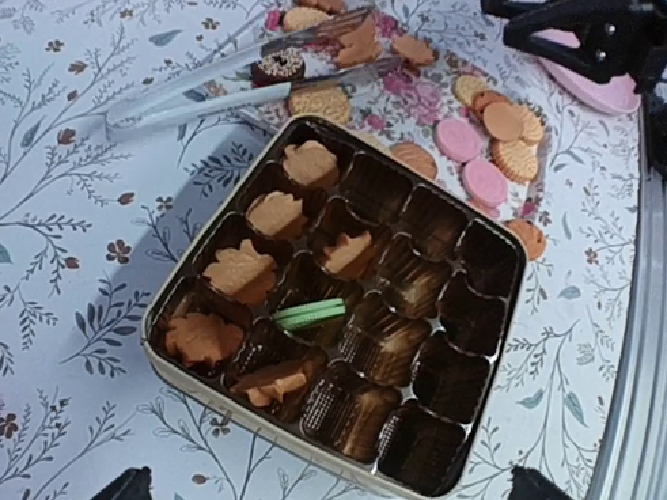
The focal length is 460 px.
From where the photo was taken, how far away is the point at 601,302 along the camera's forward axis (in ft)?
1.215

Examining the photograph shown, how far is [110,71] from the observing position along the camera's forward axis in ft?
1.073

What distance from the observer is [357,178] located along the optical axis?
0.303 meters

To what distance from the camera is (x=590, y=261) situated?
387 millimetres

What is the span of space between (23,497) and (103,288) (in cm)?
13.6

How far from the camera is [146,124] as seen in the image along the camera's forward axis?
1.035 feet

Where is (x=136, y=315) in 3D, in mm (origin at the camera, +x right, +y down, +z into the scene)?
(-117, 39, 257)

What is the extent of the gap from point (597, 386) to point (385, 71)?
0.333 meters

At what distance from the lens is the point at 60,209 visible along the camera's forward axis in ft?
0.885

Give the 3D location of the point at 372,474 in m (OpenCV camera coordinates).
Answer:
(0.019, 0.107, 0.202)

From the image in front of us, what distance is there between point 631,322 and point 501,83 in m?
0.282

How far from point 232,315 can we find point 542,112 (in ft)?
1.347

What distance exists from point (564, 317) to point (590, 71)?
200 millimetres

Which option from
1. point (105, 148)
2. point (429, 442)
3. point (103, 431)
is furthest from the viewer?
point (105, 148)

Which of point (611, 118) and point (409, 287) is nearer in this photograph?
point (409, 287)

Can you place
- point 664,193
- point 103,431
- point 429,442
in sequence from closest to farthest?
point 103,431
point 429,442
point 664,193

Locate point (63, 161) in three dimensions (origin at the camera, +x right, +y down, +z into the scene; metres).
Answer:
(-0.190, -0.064, 0.284)

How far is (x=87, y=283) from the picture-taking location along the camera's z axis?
25.6cm

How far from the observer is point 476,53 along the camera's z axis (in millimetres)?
475

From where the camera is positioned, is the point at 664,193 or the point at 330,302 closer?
the point at 330,302

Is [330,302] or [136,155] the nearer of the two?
[330,302]

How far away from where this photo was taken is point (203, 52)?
0.361 m

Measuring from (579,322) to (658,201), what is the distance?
25.8 centimetres
